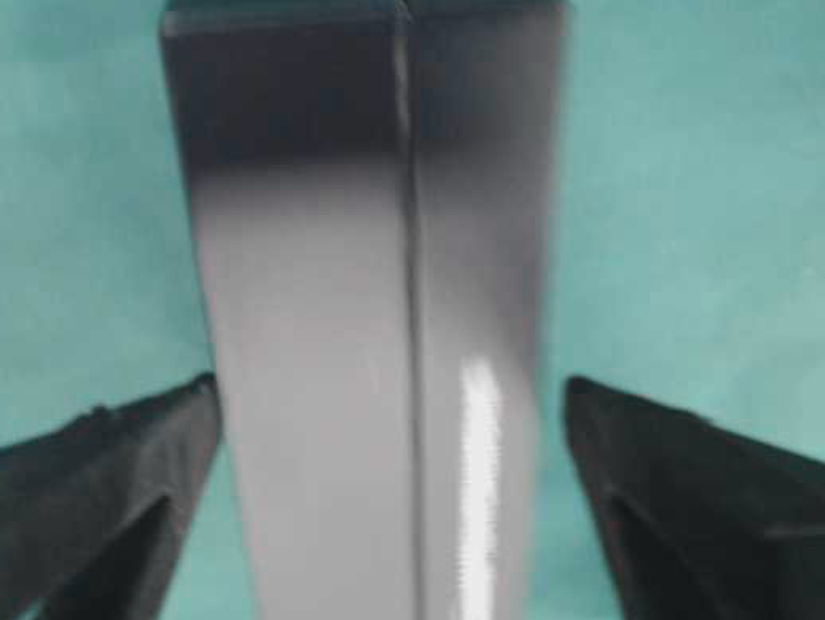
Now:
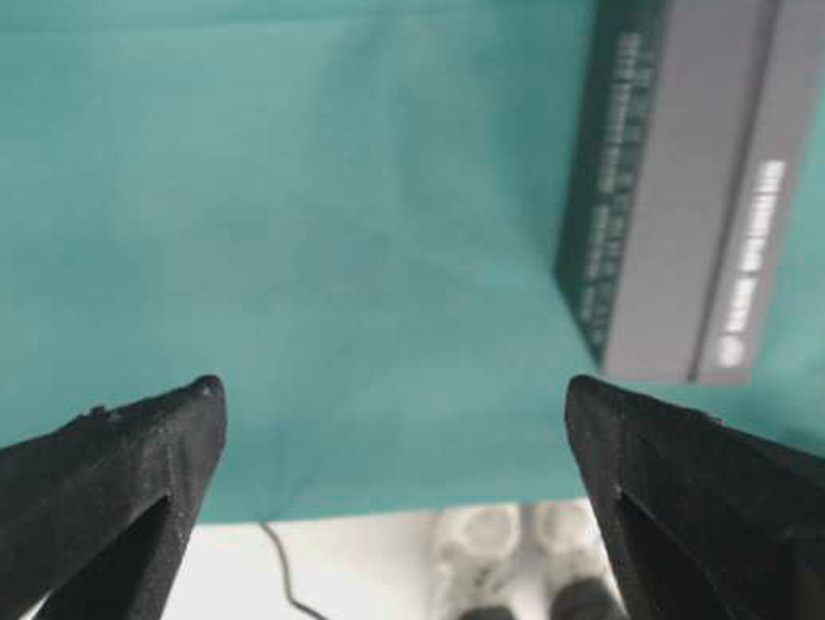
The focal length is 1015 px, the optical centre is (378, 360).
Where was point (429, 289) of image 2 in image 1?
hidden
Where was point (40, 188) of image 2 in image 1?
out of view
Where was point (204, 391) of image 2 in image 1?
on the gripper
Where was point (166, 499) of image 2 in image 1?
on the gripper
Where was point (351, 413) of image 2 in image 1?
out of view
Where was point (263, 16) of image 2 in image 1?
out of view
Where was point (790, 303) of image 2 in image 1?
hidden
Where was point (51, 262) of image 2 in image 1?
out of view
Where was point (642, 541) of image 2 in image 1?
on the gripper
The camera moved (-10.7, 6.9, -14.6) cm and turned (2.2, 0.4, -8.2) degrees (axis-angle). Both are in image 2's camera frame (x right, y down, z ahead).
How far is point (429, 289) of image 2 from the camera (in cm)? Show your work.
Match in image 1: hidden, so can't triangulate
Depth by eye ~ 44.3 cm
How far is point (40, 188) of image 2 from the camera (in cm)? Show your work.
Match in image 1: out of view, so can't triangulate
Depth by eye ~ 41.2 cm
